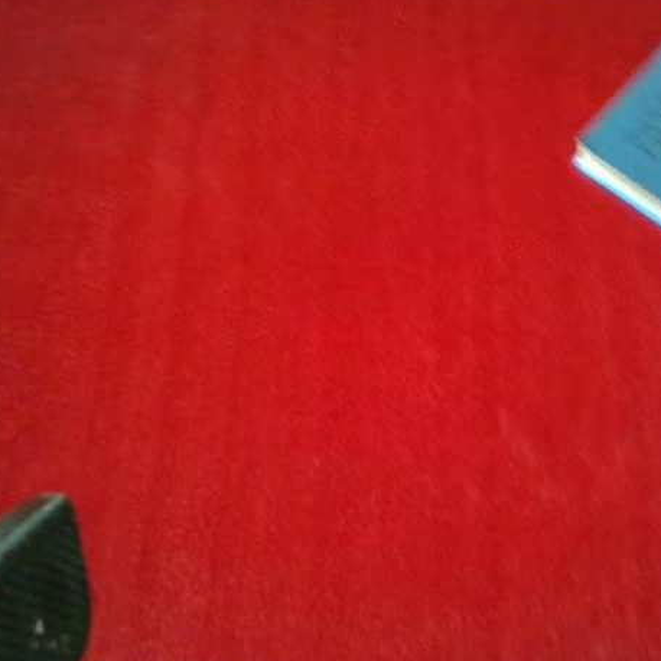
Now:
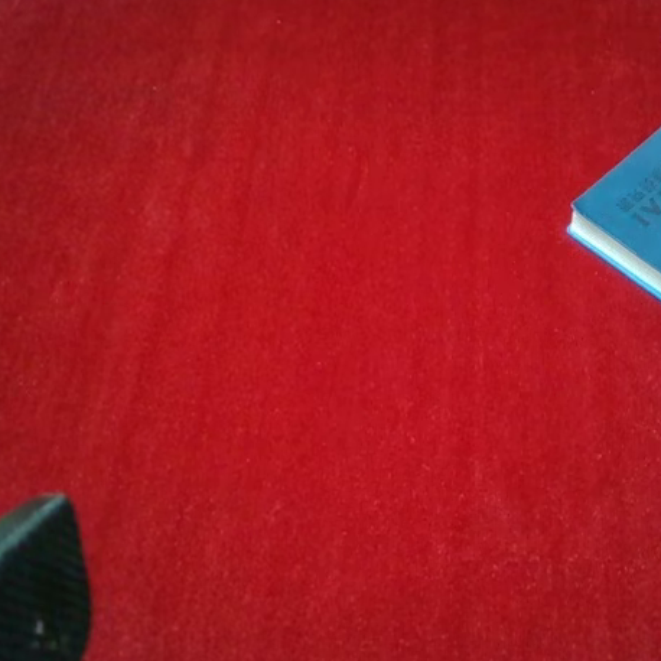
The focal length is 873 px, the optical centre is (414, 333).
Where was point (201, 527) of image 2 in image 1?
[247, 486]
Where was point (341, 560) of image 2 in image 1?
[380, 509]
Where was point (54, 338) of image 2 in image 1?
[84, 309]
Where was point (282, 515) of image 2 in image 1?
[321, 470]
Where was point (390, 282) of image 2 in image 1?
[405, 231]
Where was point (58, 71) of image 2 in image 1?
[49, 24]
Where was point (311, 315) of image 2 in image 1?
[330, 270]
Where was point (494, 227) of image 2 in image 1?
[504, 166]
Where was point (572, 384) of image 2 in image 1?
[589, 325]
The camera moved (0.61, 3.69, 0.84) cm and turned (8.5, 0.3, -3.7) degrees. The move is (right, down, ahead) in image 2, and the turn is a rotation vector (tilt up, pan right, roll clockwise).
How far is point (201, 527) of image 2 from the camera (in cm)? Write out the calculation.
In image 1: (247, 486)
Lens distortion: small
Corrected for the turn = (247, 486) rotated by (-8.5, -0.3, 3.7) degrees = (222, 612)
Shift in y = 612 - 527 = 85 px
Pixels from centre = 612 - 333 = 279 px
Depth = (focal length * move down - pixels from centre * move ahead) / shift = (873 * 3.69 - 279 * 0.84) / 85 = (3221.37 - 234.36) / 85 = 2987.01 / 85 = 35.1 cm
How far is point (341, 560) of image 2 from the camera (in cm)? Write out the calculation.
In image 1: (380, 509)
Lens distortion: small
Corrected for the turn = (380, 509) rotated by (-8.5, -0.3, 3.7) degrees = (358, 646)
Shift in y = 646 - 560 = 86 px
Pixels from centre = 646 - 333 = 313 px
Depth = (focal length * move down - pixels from centre * move ahead) / shift = (873 * 3.69 - 313 * 0.84) / 86 = (3221.37 - 262.92) / 86 = 2958.45 / 86 = 34.4 cm
